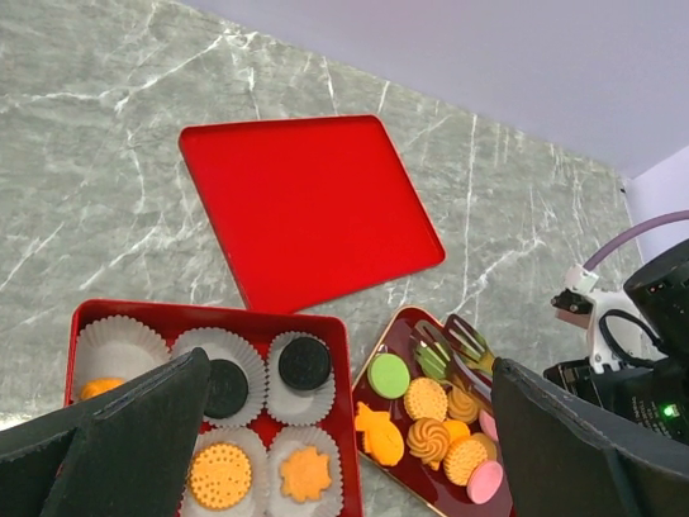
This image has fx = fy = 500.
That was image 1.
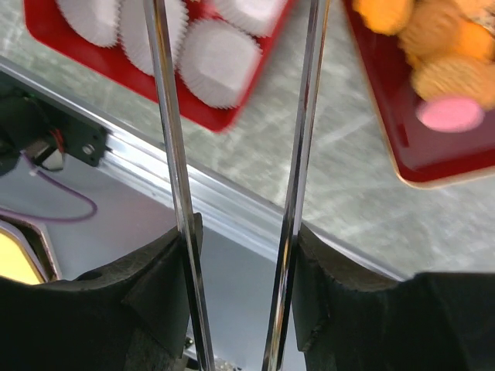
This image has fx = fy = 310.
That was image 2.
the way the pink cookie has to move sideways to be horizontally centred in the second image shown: left.
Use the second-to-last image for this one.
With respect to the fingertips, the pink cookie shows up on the right side of the frame.
